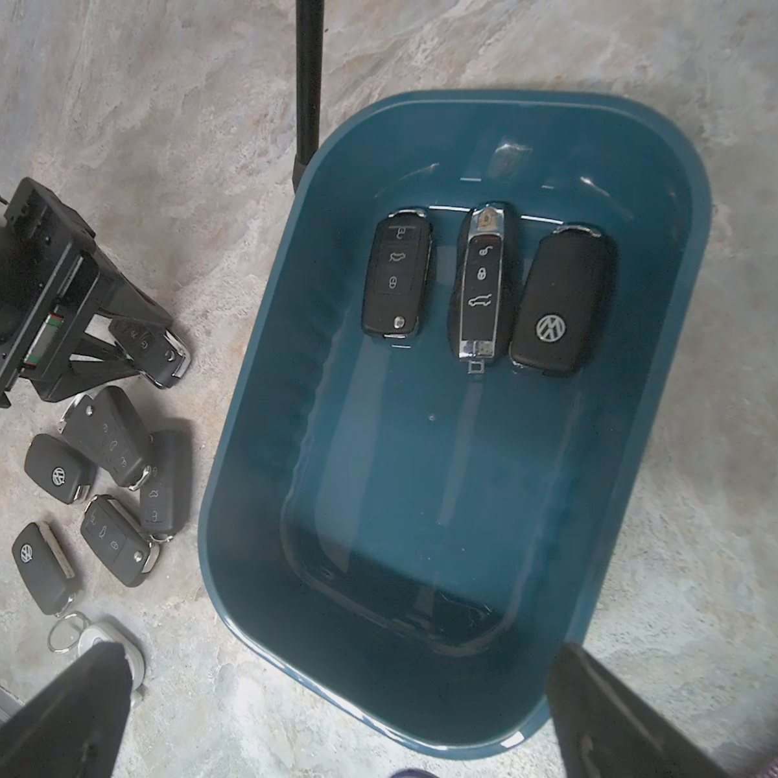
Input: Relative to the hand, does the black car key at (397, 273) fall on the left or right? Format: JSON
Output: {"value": "right"}
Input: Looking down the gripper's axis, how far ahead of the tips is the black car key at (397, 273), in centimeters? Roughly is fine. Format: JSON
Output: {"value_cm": 18}
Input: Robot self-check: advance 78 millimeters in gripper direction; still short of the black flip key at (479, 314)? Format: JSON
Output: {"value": true}
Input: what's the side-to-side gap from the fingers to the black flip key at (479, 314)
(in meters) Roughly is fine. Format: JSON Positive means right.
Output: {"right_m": 0.07}
